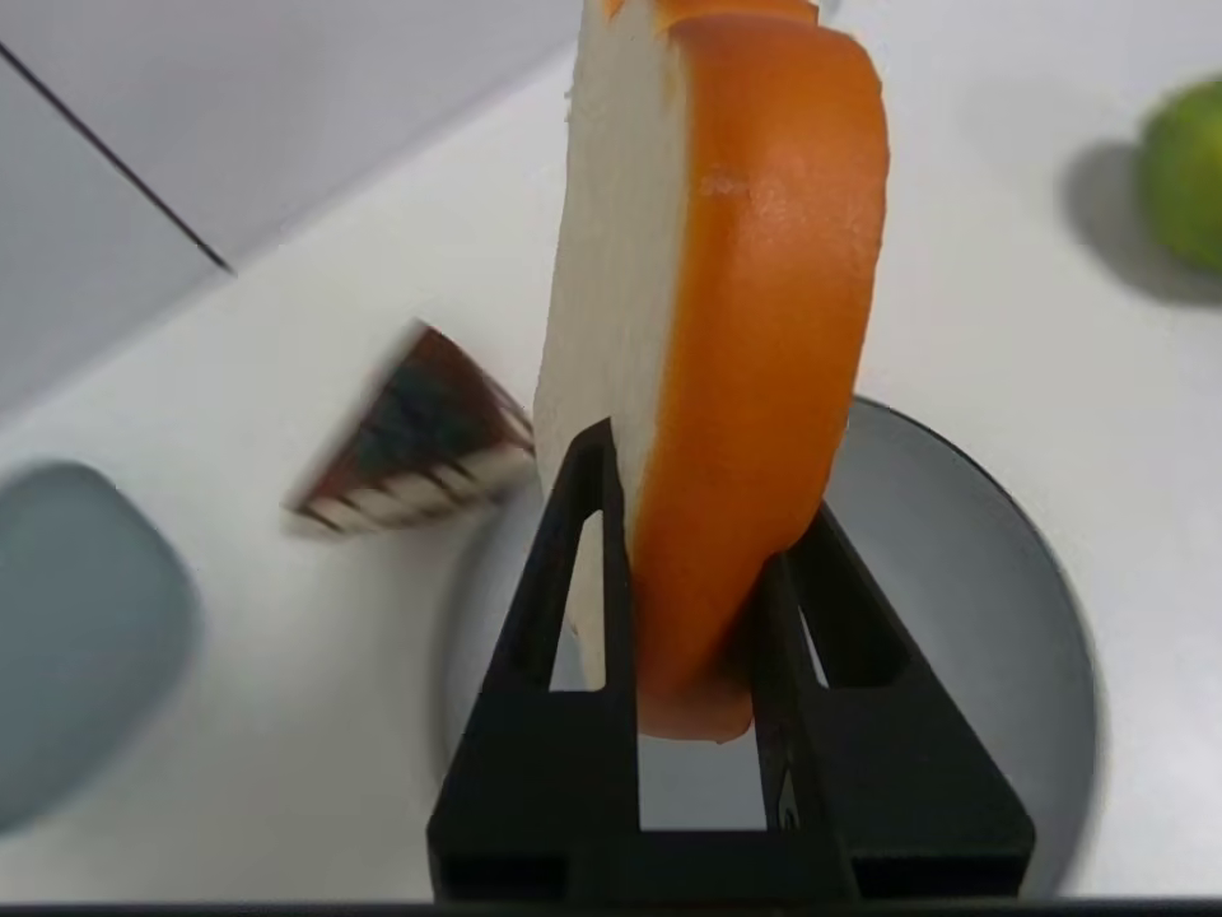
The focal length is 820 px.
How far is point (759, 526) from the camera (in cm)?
9.2
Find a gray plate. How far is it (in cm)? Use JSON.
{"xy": [973, 611], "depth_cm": 28.6}
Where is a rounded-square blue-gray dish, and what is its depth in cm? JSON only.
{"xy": [24, 645], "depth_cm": 35.6}
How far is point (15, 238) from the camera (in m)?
0.346
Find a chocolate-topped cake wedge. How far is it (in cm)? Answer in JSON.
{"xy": [414, 438], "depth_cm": 31.7}
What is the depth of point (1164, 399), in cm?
31.1
